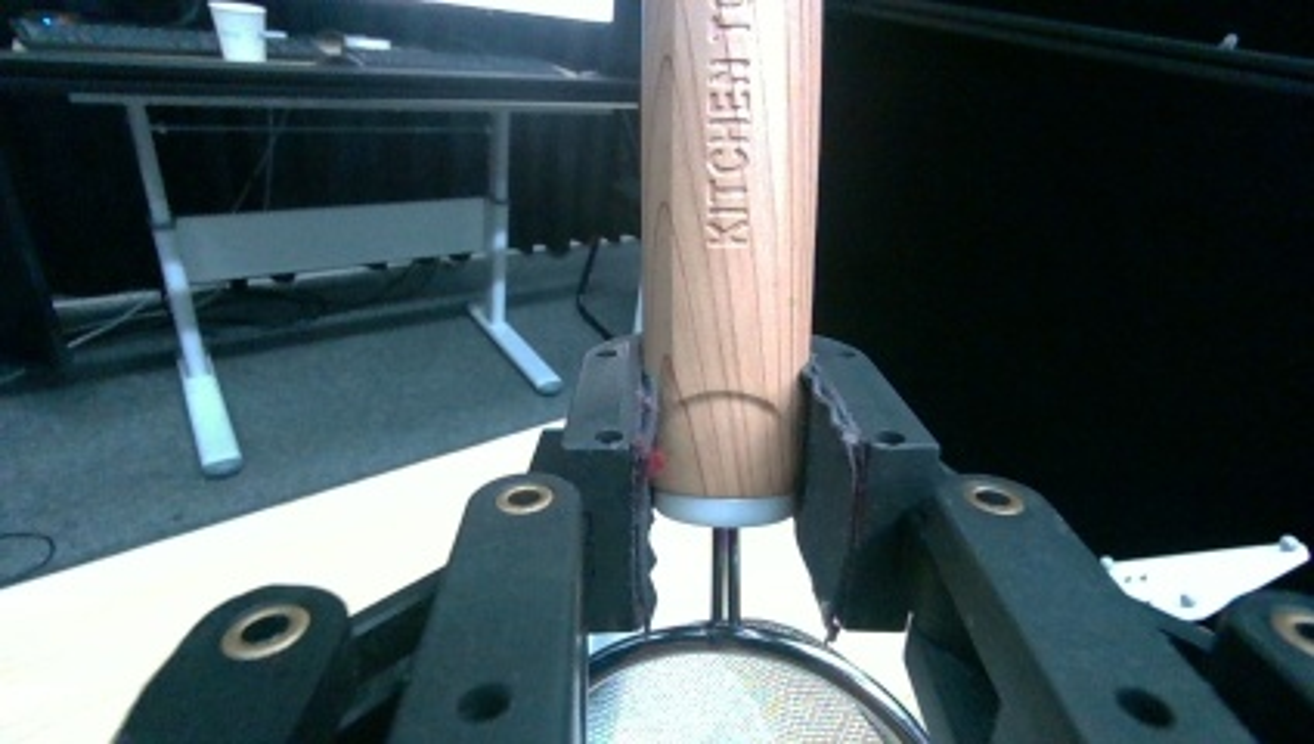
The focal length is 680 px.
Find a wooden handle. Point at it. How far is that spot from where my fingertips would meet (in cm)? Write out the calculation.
Where the fingertips would meet: at (714, 417), depth: about 11.4 cm
Wooden handle: at (732, 51), depth: about 8.6 cm
Forward = object depth - fingertip depth = 8.6 - 11.4 = -2.8 cm
Right of the fingertips: about 0.0 cm
Down from the fingertips: about -4.9 cm
Total distance = sqrt(forward^2 + right^2 + down^2) = sqrt((-2.8)^2 + 0.0^2 + (-4.9)^2) = 5.6 cm
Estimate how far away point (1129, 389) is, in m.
0.975
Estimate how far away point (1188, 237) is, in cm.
88.0
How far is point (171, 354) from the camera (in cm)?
164.2
